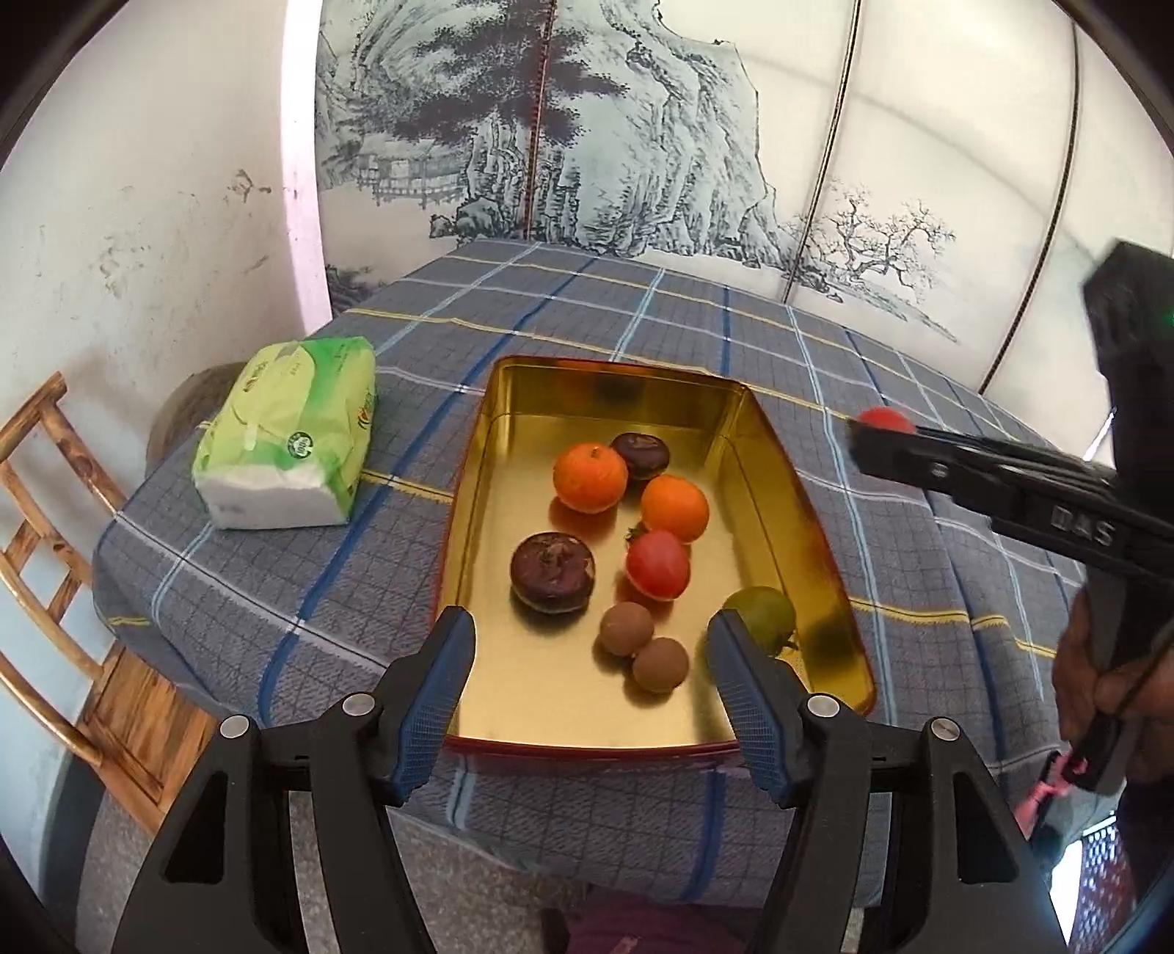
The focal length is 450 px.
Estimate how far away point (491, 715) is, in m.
0.173
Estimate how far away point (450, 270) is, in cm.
53.2
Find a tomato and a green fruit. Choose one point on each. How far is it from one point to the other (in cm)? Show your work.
Tomato: pixel (659, 563), depth ~ 21.0 cm
Green fruit: pixel (764, 615), depth ~ 18.9 cm
Difference across the image ~ 5.1 cm
Depth difference = 21.0 - 18.9 = 2.1 cm
Distance = sqrt(difference across the image**2 + depth difference**2) = sqrt(5.1**2 + 2.1**2) = 5.5 cm
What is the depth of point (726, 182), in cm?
60.1
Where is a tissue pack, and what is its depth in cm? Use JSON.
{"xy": [290, 434], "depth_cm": 20.8}
